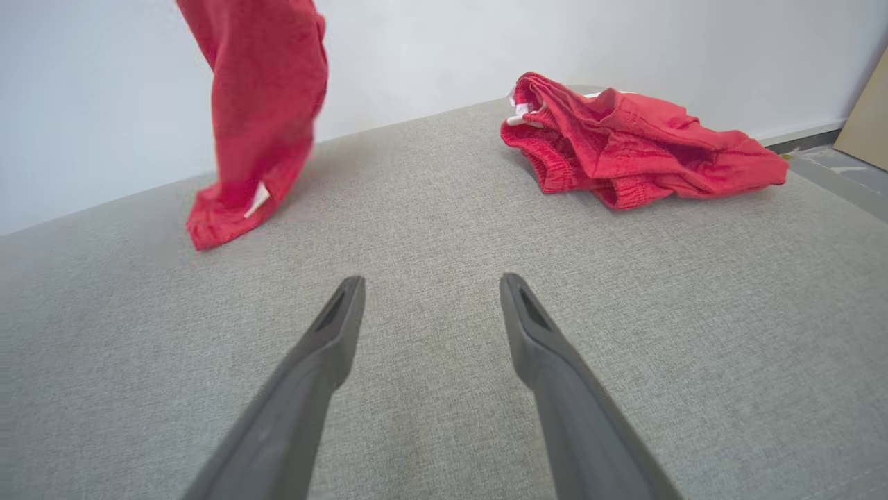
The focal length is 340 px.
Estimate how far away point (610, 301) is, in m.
0.185
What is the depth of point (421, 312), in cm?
19.4
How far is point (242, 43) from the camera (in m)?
0.205
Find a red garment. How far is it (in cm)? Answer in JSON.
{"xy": [618, 144], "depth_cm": 20.9}
